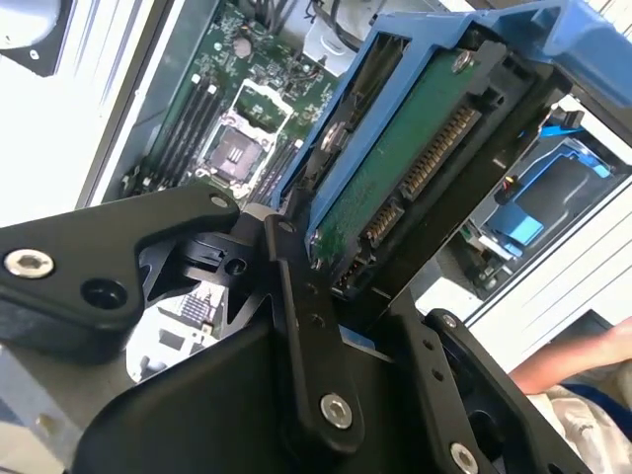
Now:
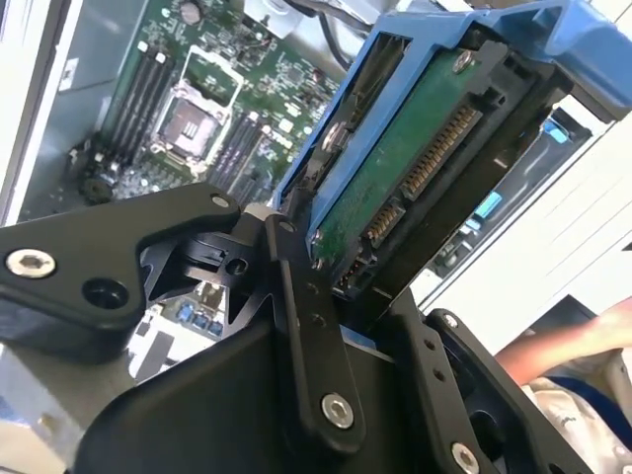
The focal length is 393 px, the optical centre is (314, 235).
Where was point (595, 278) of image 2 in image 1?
[614, 291]
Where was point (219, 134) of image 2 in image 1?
[263, 159]
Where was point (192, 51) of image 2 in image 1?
[244, 84]
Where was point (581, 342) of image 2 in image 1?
[598, 352]
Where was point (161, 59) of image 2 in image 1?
[212, 90]
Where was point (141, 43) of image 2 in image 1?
[195, 76]
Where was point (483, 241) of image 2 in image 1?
[524, 267]
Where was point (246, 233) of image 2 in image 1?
on the gripper
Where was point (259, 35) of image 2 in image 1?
[306, 67]
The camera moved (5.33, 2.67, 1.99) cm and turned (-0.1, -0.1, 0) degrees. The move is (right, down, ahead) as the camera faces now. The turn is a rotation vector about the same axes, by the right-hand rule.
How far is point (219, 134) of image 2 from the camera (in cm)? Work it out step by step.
Match in image 1: (263, 159)
Lens distortion: small
With the camera's turn undone = (263, 159) rotated by (0.1, 0.1, 0) degrees = (264, 158)
Shift in x = 264 - 219 = 45 px
Pixels from centre = 264 - 314 = -50 px
Depth = (focal length * move right - pixels from centre * move ahead) / shift = (393 * 5.33 - (-50) * 1.99) / 45 = (2094.69 - (-99.5)) / 45 = 2194.19 / 45 = 48.8 cm
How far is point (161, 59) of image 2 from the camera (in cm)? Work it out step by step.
Match in image 1: (212, 90)
Lens distortion: small
With the camera's turn undone = (212, 90) rotated by (0.1, 0.1, 0) degrees = (213, 89)
Shift in x = 213 - 161 = 52 px
Pixels from centre = 213 - 314 = -101 px
Depth = (focal length * move right - pixels from centre * move ahead) / shift = (393 * 5.33 - (-101) * 1.99) / 52 = (2094.69 - (-200.99)) / 52 = 2295.68 / 52 = 44.1 cm
